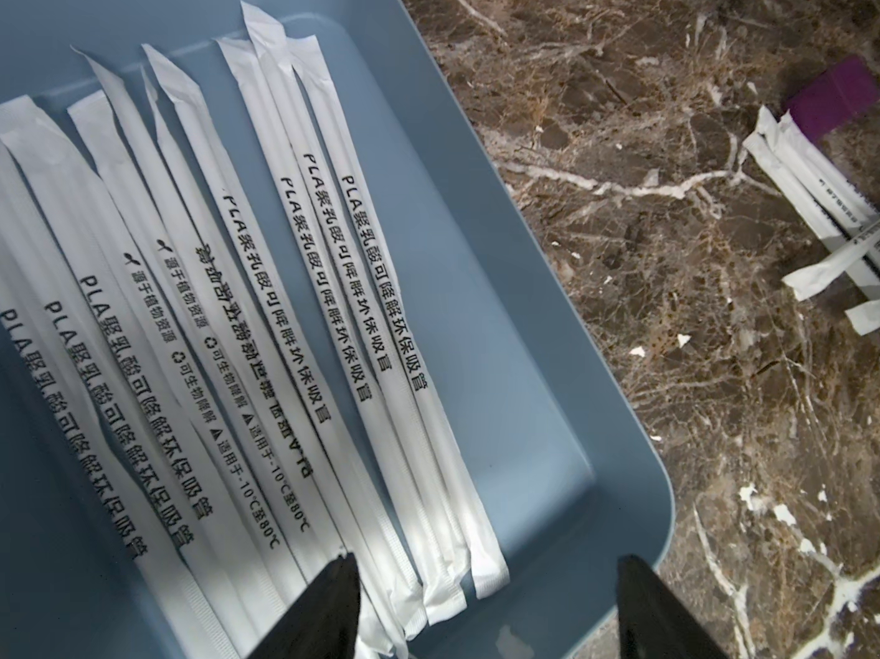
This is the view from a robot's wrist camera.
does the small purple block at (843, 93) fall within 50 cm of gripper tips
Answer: yep
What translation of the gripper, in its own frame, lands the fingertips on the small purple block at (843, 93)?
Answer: right: 20.7 cm, up: 9.7 cm, forward: 20.6 cm
